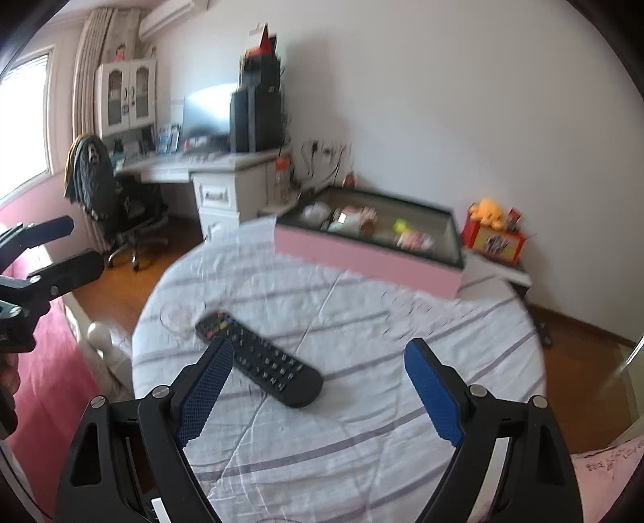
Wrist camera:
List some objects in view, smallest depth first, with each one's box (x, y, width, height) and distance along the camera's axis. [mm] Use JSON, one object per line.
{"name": "black remote control", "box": [196, 311, 127, 97], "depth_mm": 197}
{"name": "pink storage box", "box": [275, 187, 189, 112], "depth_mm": 300}
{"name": "orange plush toy", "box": [469, 199, 36, 32], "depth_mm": 985}
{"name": "red box", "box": [461, 214, 65, 50], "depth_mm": 1010}
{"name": "black computer tower", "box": [230, 86, 53, 66], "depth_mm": 1040}
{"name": "white desk", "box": [115, 149, 164, 90], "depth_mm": 1069}
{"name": "computer monitor", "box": [179, 83, 60, 67], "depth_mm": 1331}
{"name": "black office chair", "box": [107, 178, 61, 93], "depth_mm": 1456}

